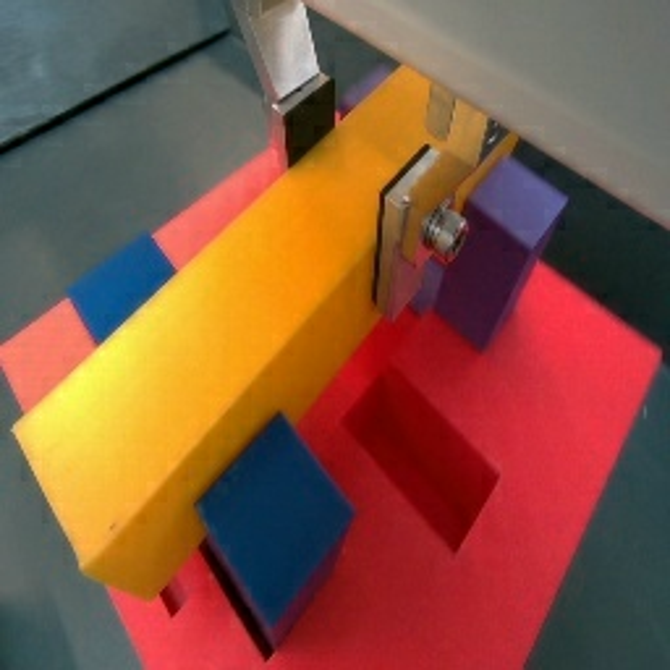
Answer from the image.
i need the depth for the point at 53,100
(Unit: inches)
14.3 in.
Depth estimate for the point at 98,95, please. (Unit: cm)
38.4 cm.
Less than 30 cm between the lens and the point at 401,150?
Yes.
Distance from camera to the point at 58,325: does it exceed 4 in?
Yes.
